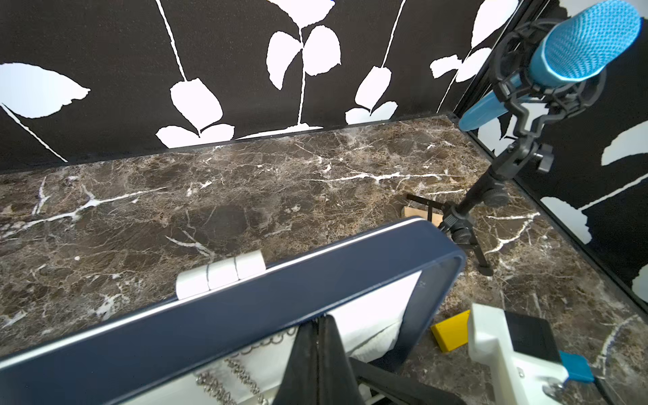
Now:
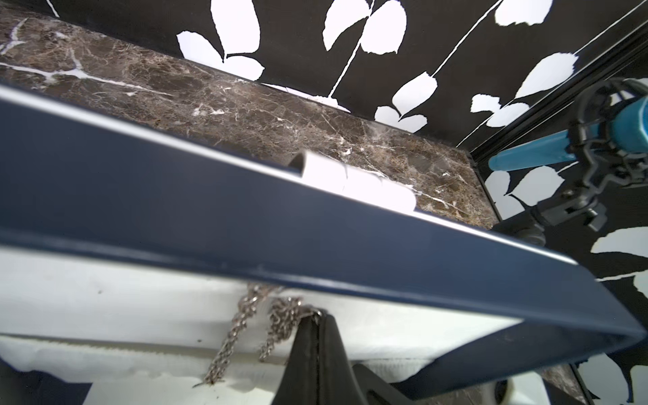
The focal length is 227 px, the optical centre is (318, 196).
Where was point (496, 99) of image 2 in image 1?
[454, 57]
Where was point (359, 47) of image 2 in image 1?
[306, 74]
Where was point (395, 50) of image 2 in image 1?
[338, 62]
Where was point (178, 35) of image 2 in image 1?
[157, 134]
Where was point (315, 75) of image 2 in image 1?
[278, 112]
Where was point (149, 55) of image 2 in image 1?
[139, 161]
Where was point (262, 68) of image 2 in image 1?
[232, 127]
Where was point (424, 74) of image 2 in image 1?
[374, 68]
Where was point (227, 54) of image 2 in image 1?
[200, 130]
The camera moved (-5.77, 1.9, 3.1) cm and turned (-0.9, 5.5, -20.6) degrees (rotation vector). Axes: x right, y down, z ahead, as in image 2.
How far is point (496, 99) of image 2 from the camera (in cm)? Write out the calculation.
In image 1: (454, 57)
Lens distortion: small, but non-square pixels can throw off triangulation
Estimated depth ≈ 51.5 cm
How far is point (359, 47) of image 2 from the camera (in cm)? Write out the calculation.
In image 1: (306, 74)
Lens distortion: small, but non-square pixels can throw off triangulation
Estimated depth ≈ 40.2 cm
